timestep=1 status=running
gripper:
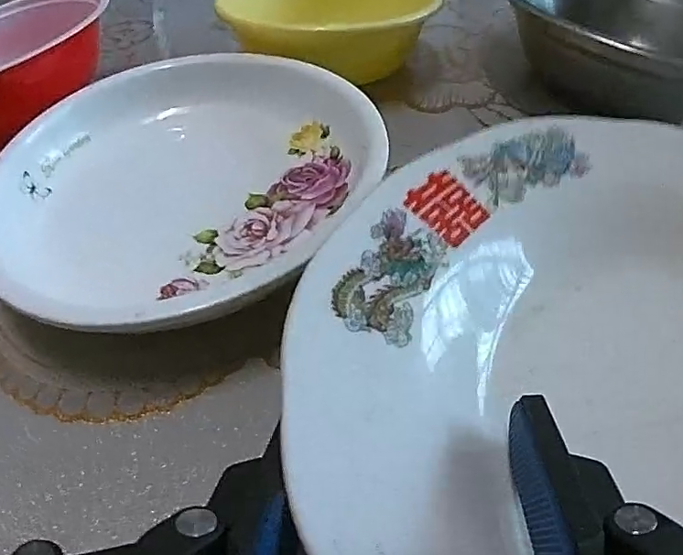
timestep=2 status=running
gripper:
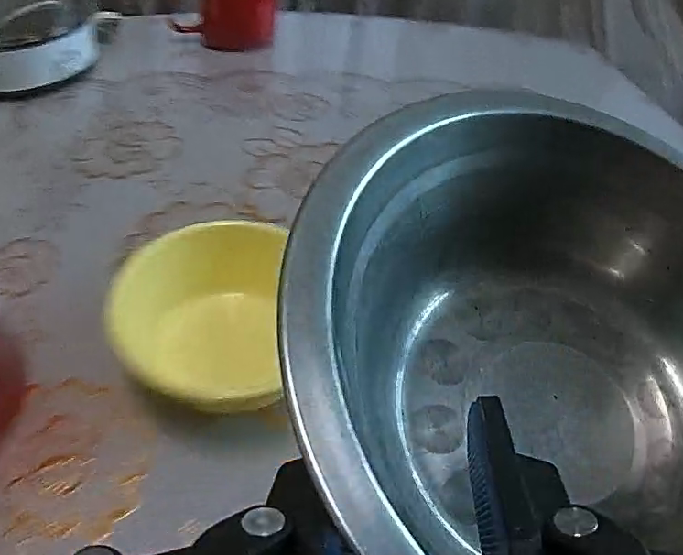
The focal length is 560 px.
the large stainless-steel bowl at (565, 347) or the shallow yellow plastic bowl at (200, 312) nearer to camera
The large stainless-steel bowl.
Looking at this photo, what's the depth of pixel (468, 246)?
That's 16.6 centimeters.
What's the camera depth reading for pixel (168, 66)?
54.6 centimeters from the camera.
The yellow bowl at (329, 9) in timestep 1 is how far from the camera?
Close to 30.4 centimeters.
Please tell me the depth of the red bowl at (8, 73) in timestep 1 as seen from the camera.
I'd estimate 20.5 centimeters.
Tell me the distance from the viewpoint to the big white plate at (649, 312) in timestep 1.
Roughly 15.1 centimeters from the viewpoint.
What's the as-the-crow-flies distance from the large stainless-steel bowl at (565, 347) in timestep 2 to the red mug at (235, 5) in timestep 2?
I get 52.7 centimeters.
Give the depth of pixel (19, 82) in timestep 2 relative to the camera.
I'd say 46.3 centimeters.
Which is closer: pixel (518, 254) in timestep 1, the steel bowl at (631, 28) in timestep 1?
I'd say pixel (518, 254) in timestep 1.
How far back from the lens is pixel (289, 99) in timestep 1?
It's about 22.6 centimeters away.
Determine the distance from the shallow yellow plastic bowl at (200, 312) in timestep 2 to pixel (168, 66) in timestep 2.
Close to 35.7 centimeters.
